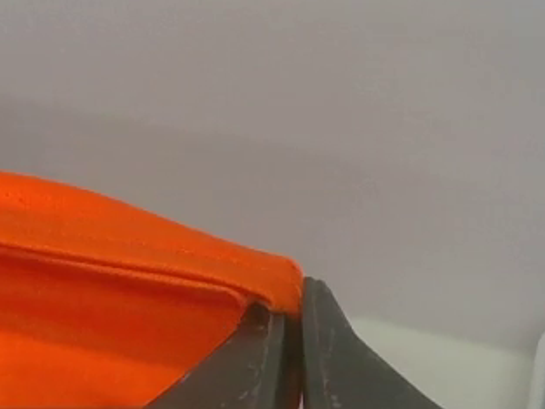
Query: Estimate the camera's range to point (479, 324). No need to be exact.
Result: 78 centimeters
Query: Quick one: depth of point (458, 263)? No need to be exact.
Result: 73 centimeters
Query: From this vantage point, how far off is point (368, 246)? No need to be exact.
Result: 76 centimeters
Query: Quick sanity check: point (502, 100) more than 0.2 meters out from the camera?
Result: yes
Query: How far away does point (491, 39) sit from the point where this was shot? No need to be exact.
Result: 55 centimeters
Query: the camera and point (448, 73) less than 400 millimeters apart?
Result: no
